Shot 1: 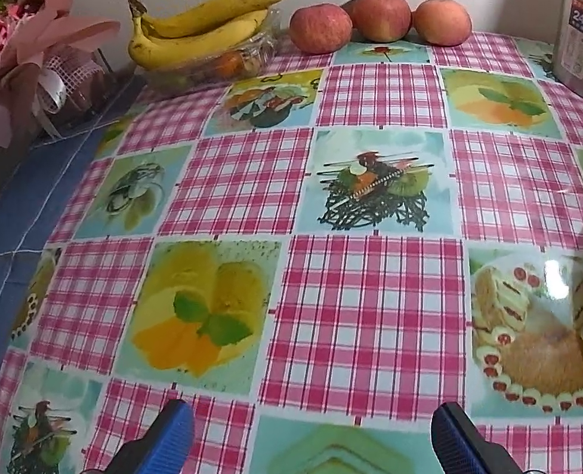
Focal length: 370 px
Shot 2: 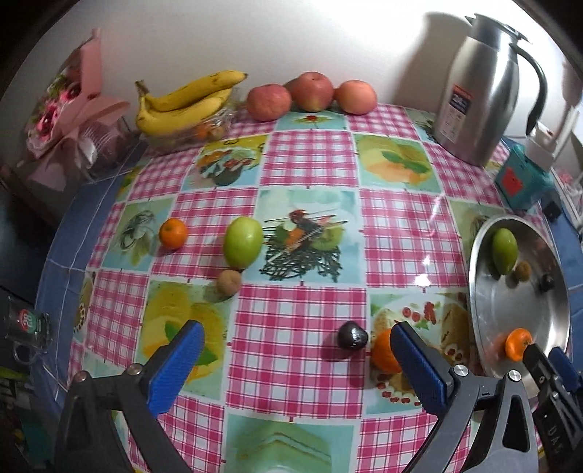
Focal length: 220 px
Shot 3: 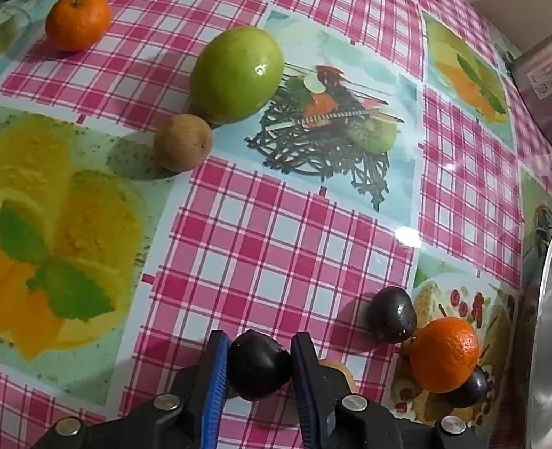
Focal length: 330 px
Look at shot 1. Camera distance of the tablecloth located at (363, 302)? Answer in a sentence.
The tablecloth located at (363, 302) lies at roughly 22.7 cm from the camera.
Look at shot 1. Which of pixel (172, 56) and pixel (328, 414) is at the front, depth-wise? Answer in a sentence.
Comparing pixel (172, 56) with pixel (328, 414), the nearer to the camera is pixel (328, 414).
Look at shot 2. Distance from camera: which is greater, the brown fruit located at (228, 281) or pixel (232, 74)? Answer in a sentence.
When the brown fruit located at (228, 281) and pixel (232, 74) are compared by camera distance, the farther is pixel (232, 74).
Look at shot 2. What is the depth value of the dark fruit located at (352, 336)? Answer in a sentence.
Looking through the camera, the dark fruit located at (352, 336) is about 16.8 cm away.
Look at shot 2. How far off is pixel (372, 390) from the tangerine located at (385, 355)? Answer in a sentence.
Going straight from the tangerine located at (385, 355) to pixel (372, 390) covers 4.4 cm.
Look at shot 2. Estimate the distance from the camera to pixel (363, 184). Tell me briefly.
Pixel (363, 184) is at a depth of 25.6 cm.
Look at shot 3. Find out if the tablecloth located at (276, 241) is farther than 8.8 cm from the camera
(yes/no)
Yes
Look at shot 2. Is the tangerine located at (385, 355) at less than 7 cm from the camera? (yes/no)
No
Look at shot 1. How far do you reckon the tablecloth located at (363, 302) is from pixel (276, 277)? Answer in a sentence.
distance from the tablecloth located at (363, 302) to pixel (276, 277) is roughly 6.4 cm
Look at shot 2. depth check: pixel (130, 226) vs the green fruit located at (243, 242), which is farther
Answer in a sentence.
Given pixel (130, 226) and the green fruit located at (243, 242), the farther one from the lens is pixel (130, 226).
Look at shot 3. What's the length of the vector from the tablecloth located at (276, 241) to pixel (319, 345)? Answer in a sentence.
Taking depth into account, the tablecloth located at (276, 241) and pixel (319, 345) are 5.2 cm apart.
